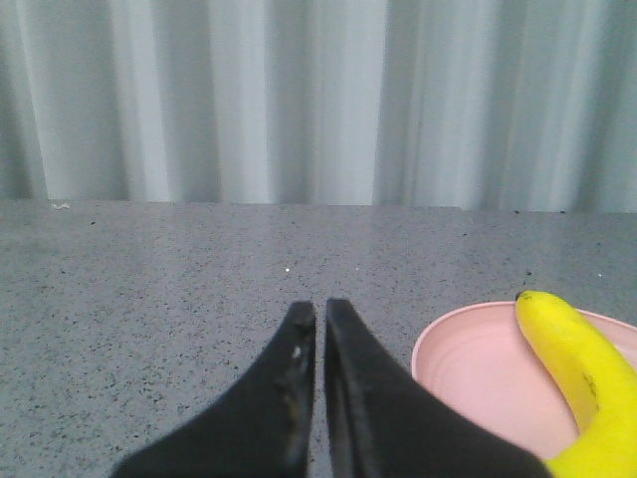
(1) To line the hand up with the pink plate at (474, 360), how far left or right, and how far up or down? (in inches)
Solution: Right: 4.6 inches and down: 6.1 inches.
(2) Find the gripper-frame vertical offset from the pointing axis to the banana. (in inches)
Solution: Down: 4.6 inches.
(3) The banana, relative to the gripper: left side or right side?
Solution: Right.
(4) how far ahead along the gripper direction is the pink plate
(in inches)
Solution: 8.1 inches.
